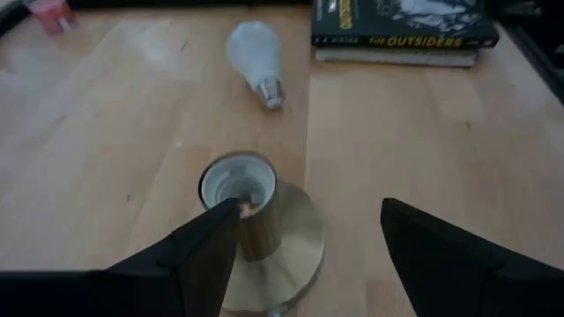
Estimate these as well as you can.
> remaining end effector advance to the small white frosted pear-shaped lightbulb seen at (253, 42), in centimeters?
Close to 21.9 centimeters.
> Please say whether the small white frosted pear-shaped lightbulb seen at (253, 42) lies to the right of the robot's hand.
no
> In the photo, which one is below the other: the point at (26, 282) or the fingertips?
In the photo, the point at (26, 282) is below the fingertips.
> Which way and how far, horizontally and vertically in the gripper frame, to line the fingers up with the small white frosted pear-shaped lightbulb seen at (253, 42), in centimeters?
The gripper should go 4.3 centimeters left and 7.0 centimeters up.
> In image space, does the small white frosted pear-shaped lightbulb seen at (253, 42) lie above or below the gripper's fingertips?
The small white frosted pear-shaped lightbulb seen at (253, 42) appears above the gripper's fingertips in the camera image.
